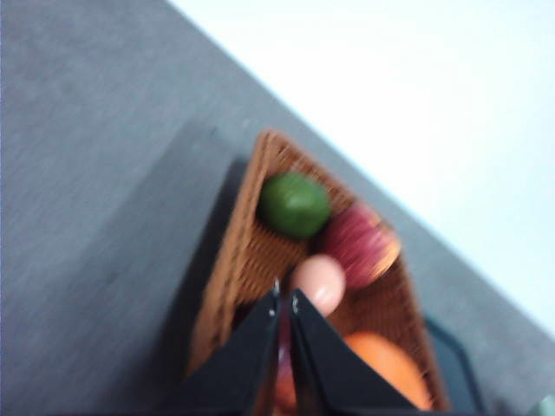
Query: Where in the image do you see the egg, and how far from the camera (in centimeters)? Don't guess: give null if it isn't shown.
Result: (317, 284), 29.3 cm
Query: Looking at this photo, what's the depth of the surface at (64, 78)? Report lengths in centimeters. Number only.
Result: 31.9
